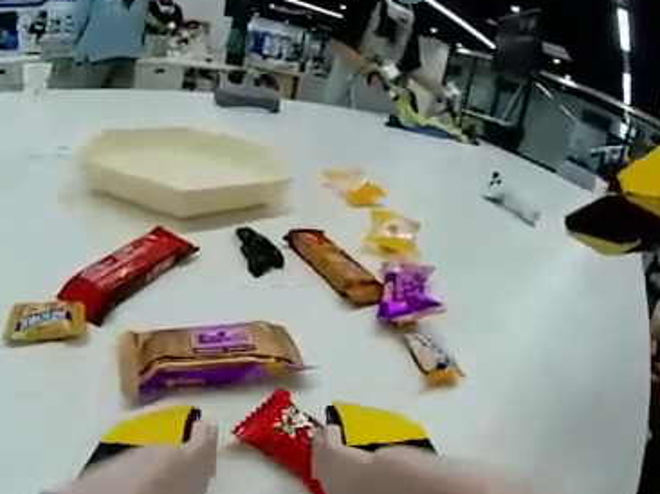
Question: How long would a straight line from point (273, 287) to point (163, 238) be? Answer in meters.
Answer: distance from point (273, 287) to point (163, 238) is roughly 0.080 m

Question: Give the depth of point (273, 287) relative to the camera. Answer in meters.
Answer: Point (273, 287) is at a depth of 0.242 m.

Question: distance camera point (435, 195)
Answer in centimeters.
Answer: The distance between the lens and point (435, 195) is 55.1 cm.

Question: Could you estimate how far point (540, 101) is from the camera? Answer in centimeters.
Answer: Point (540, 101) is at a depth of 490.2 cm.

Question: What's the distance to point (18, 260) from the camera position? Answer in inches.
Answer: Relative to the camera, point (18, 260) sits at a depth of 7.1 in.

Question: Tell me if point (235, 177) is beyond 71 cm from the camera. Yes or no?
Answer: No

